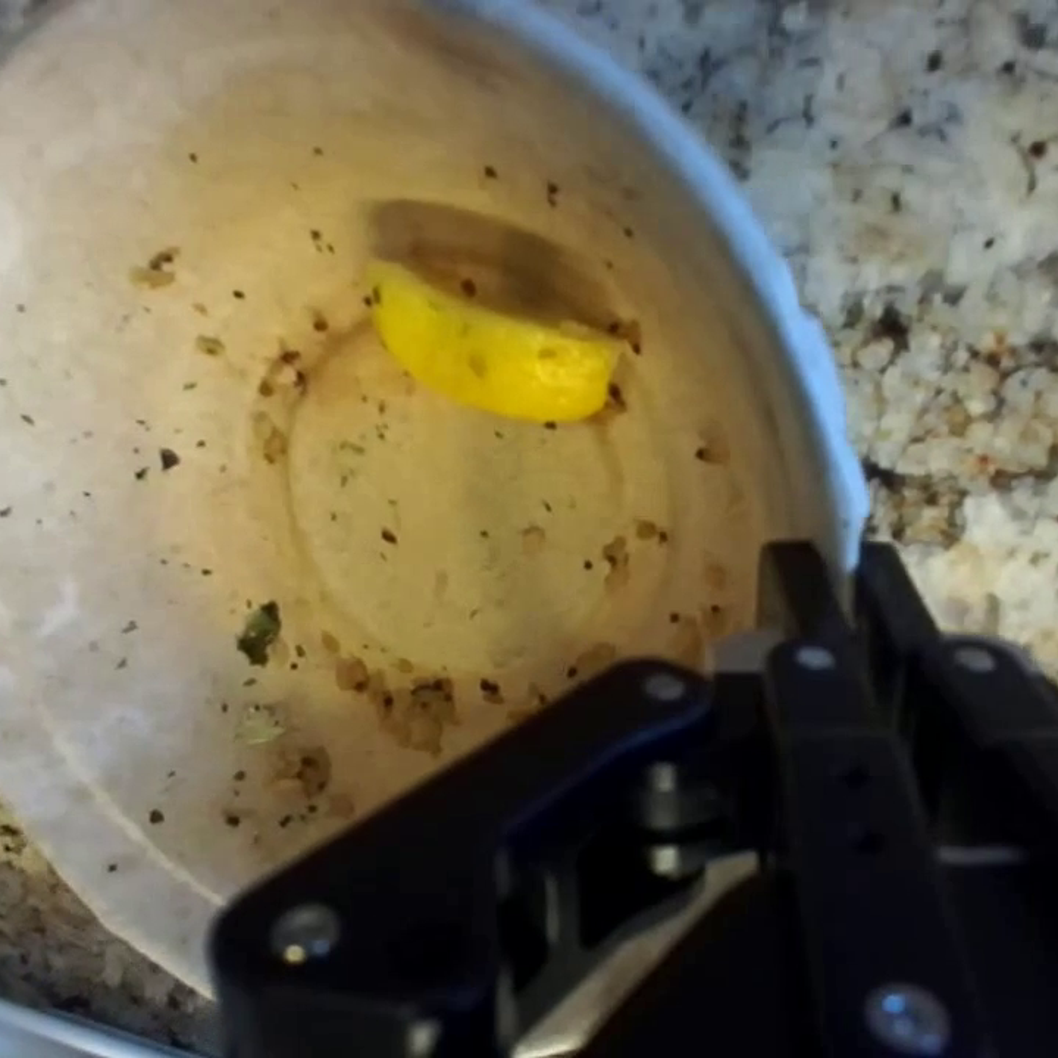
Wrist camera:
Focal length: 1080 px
Q1. length the yellow lemon wedge please
(in centimetres)
A1. Looks like 5.2 cm.

